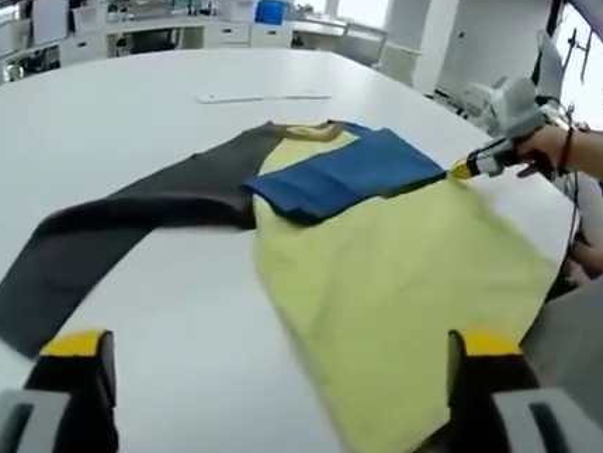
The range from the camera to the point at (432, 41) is 351.2 cm.
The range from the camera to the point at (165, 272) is 22.1 cm.
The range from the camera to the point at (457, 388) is 8.1 cm.
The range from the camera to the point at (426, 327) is 22.4 cm.
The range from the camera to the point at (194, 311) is 20.2 cm.
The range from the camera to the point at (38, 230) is 20.4 cm.
